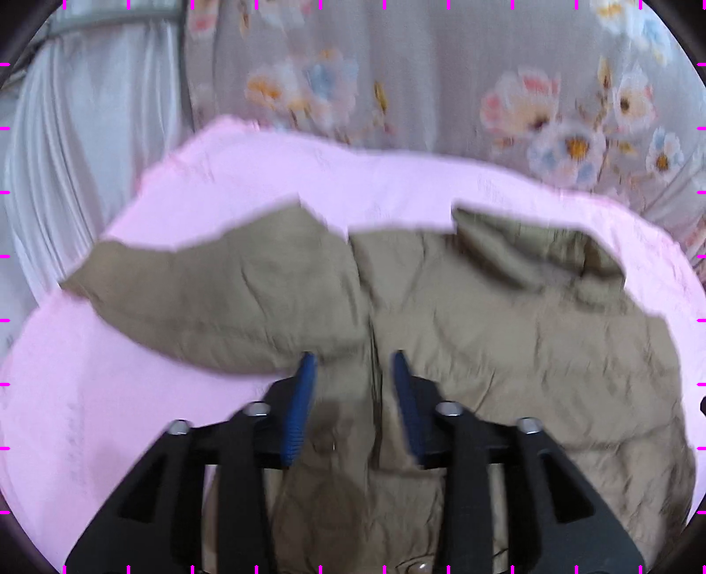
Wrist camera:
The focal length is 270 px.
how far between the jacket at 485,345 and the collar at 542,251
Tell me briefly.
Estimated: 0.193 metres.

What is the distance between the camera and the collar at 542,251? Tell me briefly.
About 0.290 metres.

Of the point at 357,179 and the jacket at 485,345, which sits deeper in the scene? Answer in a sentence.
That would be the point at 357,179.

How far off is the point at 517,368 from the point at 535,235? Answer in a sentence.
The distance is about 0.195 metres.

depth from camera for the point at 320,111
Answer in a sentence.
Its depth is about 0.516 metres.

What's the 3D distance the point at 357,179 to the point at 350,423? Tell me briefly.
About 0.405 metres.

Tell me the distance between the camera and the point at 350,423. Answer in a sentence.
The point at 350,423 sits about 0.150 metres away.

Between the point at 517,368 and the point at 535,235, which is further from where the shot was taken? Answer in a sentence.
The point at 535,235 is further.

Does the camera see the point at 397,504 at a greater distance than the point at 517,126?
nope

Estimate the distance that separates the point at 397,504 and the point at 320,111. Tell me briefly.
roughly 0.661 metres

